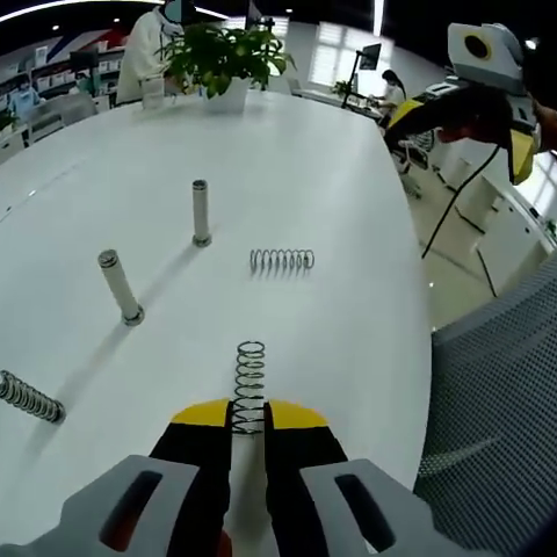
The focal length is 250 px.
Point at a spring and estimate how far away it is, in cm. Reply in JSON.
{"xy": [247, 417], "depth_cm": 12.7}
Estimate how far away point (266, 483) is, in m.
0.103
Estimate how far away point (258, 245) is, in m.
0.219
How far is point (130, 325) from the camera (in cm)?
15.4
